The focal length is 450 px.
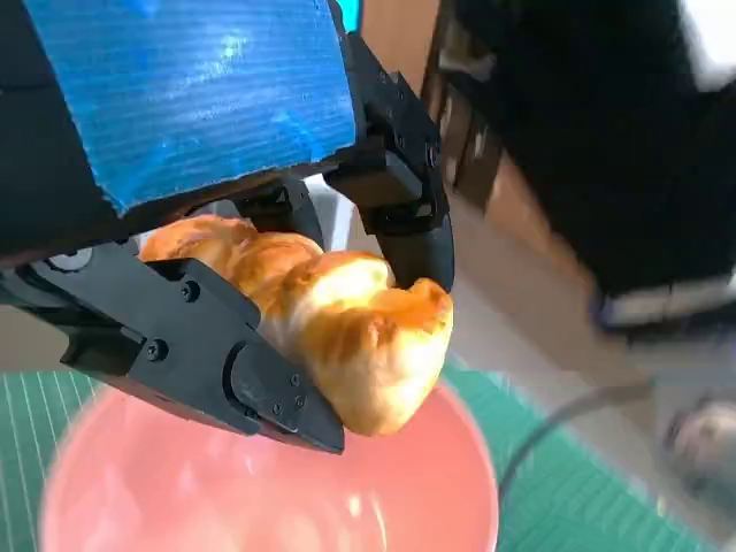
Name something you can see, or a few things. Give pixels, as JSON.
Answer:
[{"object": "bread roll", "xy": [345, 332]}, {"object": "pink bowl", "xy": [277, 482]}]

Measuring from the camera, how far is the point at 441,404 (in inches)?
11.00

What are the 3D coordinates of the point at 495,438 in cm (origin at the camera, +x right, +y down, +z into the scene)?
(11.0, 13.7, 38.4)

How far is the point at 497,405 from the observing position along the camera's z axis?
42.2 centimetres

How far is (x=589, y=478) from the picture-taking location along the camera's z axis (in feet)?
1.20

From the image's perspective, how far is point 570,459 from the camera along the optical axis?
0.38m

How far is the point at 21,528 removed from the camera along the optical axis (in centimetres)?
26.1

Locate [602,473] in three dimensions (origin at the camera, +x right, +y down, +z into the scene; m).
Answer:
(0.196, 0.162, 0.372)

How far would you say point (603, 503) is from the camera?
346mm

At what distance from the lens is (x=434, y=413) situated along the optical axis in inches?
11.02

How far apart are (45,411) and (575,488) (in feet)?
1.34

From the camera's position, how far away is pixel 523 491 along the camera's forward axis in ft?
1.13
